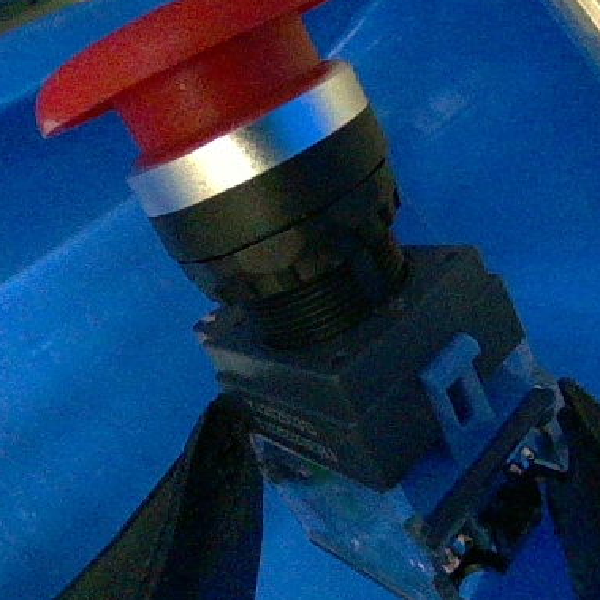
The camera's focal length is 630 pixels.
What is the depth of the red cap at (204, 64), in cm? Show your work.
Real span ≈ 1.4 cm
Opposite edges: (174, 2), (235, 126)
Apparent span = √((235 - 174)² + (126 - 2)²) = 138 px
Depth = focal length × real span / apparent span = 630 × 1.4 / 138 = 6.4 cm
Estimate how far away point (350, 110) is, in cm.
7.4
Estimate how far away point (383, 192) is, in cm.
7.6
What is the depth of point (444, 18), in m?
0.33
